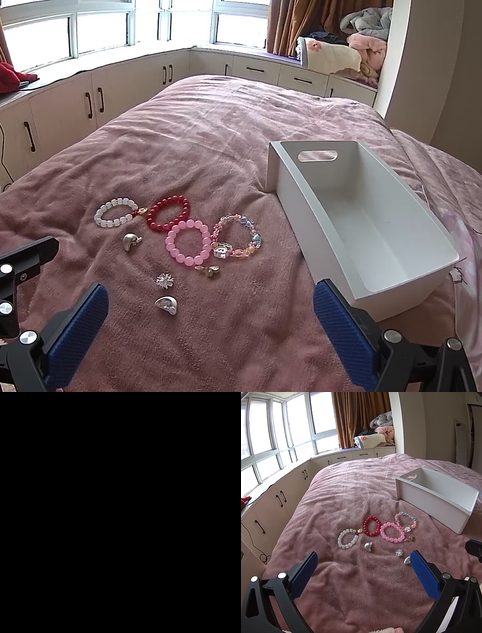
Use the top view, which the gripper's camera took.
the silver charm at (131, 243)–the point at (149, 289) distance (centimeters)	8.0
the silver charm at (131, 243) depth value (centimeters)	32.3
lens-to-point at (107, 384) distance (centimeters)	17.7
